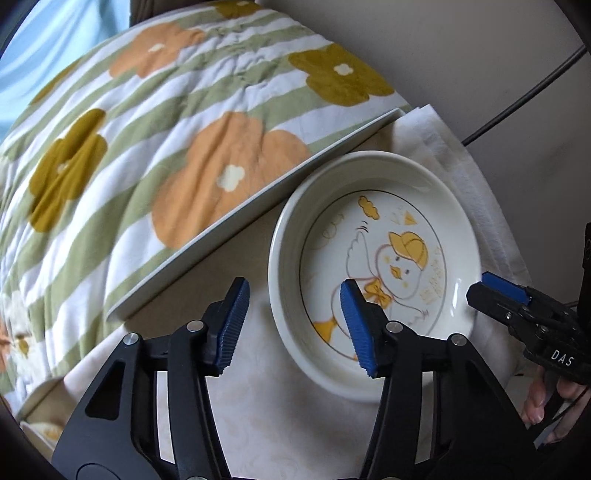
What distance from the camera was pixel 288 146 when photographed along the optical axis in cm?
38.3

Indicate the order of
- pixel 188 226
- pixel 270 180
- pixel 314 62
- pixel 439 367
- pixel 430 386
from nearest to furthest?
pixel 439 367
pixel 430 386
pixel 188 226
pixel 270 180
pixel 314 62

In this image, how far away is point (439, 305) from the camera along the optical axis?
0.155 metres

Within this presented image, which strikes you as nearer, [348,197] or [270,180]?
[348,197]

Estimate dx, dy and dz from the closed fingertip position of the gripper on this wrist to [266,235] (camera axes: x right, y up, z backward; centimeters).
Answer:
(-1.7, 2.9, -0.7)

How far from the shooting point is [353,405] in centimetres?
12.1

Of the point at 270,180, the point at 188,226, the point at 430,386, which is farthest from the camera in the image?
the point at 270,180

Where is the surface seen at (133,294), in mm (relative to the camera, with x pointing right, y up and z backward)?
(-80, -34, -89)

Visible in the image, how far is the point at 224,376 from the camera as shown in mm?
113

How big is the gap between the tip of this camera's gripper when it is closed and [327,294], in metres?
0.024

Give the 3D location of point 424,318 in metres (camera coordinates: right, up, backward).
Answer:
(0.103, -0.073, -0.149)

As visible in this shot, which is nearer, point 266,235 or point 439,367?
point 439,367

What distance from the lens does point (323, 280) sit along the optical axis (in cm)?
14.2

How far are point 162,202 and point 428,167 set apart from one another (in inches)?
13.40

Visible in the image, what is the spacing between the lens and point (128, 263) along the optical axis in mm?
258

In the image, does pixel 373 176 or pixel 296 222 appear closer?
pixel 296 222

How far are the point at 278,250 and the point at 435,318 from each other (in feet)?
0.470

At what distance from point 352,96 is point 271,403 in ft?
1.801

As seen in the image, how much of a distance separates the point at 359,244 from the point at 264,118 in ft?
1.122

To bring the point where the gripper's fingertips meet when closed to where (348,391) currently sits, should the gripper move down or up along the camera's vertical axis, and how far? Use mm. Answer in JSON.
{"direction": "down", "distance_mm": 60}

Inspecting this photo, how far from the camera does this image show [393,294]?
0.150 m

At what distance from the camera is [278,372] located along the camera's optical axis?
0.396 feet

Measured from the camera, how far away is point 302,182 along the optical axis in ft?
0.439

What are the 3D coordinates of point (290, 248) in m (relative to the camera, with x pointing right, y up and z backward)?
(-0.003, -0.013, -0.131)

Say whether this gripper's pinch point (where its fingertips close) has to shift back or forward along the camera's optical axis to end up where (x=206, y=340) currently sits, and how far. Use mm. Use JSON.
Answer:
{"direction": "back", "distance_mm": 59}

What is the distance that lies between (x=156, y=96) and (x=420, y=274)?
52.9cm

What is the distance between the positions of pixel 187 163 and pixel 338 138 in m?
0.276
